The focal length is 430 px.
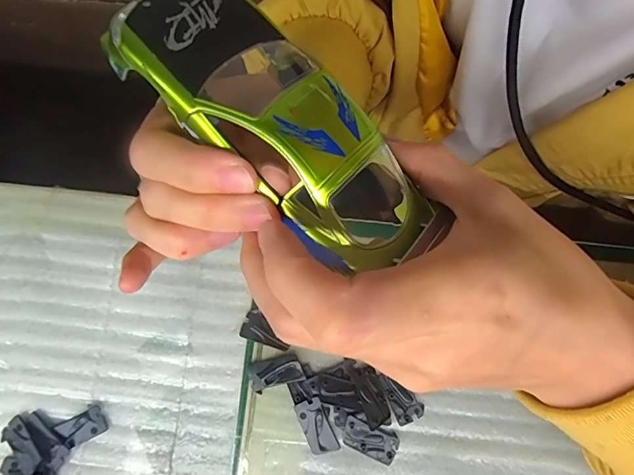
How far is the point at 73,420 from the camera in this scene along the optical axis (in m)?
0.261

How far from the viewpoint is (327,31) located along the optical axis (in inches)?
10.28

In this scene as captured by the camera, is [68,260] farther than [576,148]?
Yes

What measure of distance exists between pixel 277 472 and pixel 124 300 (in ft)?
0.465

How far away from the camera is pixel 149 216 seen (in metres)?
0.151

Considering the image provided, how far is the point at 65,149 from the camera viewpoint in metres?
1.042

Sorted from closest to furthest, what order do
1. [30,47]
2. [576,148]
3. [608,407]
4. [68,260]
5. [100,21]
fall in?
[608,407] < [576,148] < [68,260] < [100,21] < [30,47]

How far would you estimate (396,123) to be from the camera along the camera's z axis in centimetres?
33.2

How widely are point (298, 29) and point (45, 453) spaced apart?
0.297m

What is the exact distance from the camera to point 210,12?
0.471 ft

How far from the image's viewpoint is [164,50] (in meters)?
0.133

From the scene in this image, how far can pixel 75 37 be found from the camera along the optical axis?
65.1cm

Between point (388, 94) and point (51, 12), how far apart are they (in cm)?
54.8

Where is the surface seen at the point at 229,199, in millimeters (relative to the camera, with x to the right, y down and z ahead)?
(-27, -12, 135)

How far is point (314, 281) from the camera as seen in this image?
10.6 centimetres

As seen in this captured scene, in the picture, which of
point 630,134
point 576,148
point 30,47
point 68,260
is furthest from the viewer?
point 30,47

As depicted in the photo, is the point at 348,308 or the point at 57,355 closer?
the point at 348,308

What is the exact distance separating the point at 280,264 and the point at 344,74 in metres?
0.200

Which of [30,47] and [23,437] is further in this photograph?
[30,47]

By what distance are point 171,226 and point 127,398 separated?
0.550 feet

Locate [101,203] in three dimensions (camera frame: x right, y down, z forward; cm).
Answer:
(-14.3, -2.3, 28.8)

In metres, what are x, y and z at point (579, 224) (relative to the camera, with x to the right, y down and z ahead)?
(0.204, -0.010, 0.337)

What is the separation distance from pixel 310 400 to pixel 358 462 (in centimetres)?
4.7
